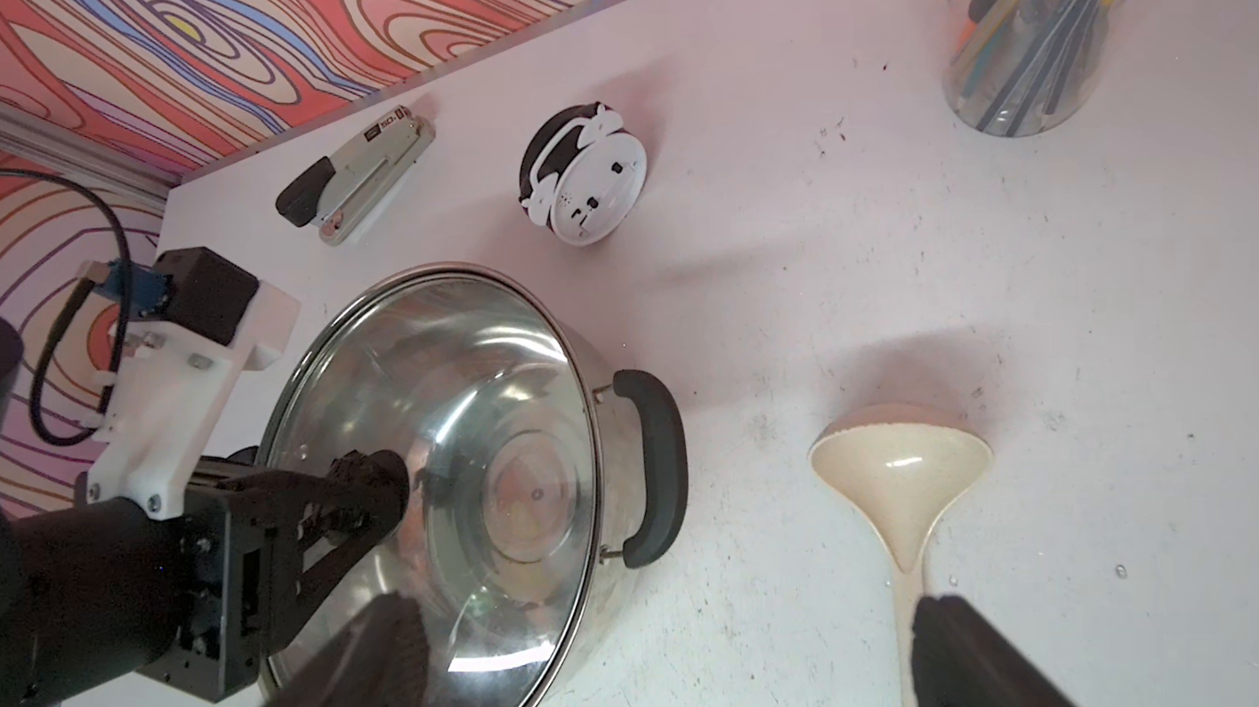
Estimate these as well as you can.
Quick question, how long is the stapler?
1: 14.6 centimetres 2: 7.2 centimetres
1
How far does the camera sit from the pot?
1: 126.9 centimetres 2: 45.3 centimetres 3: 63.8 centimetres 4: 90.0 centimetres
2
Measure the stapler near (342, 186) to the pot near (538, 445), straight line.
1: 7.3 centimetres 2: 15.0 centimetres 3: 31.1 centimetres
3
